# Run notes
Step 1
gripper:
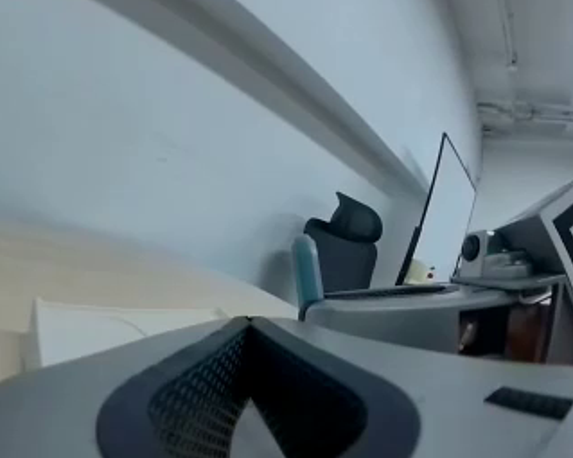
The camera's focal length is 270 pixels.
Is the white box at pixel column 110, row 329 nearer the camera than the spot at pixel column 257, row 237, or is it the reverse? The white box at pixel column 110, row 329
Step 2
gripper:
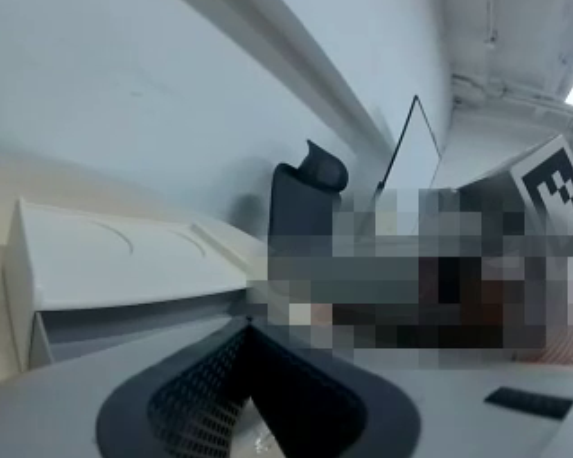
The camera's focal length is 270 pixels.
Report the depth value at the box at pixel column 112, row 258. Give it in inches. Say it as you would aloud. Nine inches
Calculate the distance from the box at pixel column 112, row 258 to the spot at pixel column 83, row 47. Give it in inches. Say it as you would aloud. Twenty-five inches
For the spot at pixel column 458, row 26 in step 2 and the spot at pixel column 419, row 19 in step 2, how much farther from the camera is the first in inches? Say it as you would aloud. Twenty-one inches
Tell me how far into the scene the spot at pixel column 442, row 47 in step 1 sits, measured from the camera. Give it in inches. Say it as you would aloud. Sixty-seven inches
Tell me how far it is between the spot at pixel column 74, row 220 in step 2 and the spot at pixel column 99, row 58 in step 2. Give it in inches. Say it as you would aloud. Twenty-three inches
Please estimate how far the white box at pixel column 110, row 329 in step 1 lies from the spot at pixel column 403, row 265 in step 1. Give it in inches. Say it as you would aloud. Fifty-eight inches
